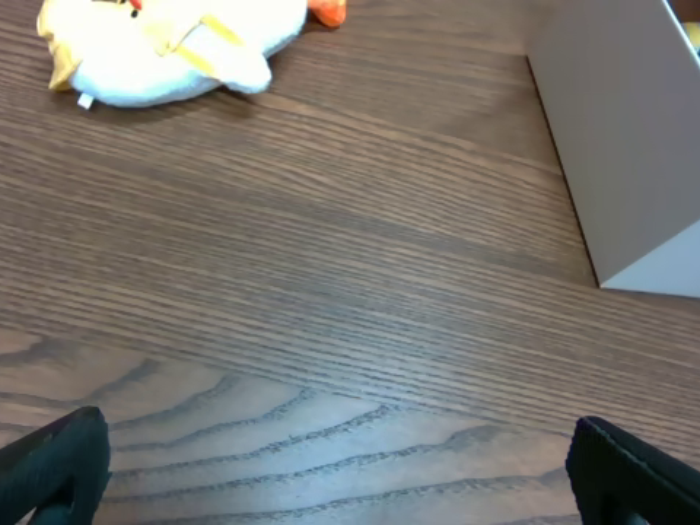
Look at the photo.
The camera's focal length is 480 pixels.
<question>Say which is nearer to the lens: the spot at (638, 244) or the spot at (137, 403). Reply in plain English.</question>
<answer>Of the spot at (638, 244) and the spot at (137, 403), the lower depth value goes to the spot at (137, 403).</answer>
<question>Estimate depth: the spot at (566, 111). Reply in plain English.</question>
<answer>The spot at (566, 111) is at a depth of 289mm.</answer>
<question>closer to camera: the spot at (206, 126) or the spot at (5, 193)? Reply in plain English.</question>
<answer>Of the two, the spot at (206, 126) and the spot at (5, 193), the one nearest the camera is the spot at (5, 193).</answer>
<question>Tell me the distance from the viewpoint to the spot at (251, 86). Reply in plain English.</question>
<answer>The distance between the lens and the spot at (251, 86) is 231mm.</answer>
<question>Give me the depth of the spot at (603, 409). Reply in plain English.</question>
<answer>From where the picture was taken, the spot at (603, 409) is about 212mm away.</answer>
<question>How far is the spot at (566, 111) to the spot at (638, 244)? Reply in plain English.</question>
<answer>Measured point to point, the spot at (566, 111) and the spot at (638, 244) are 104mm apart.</answer>
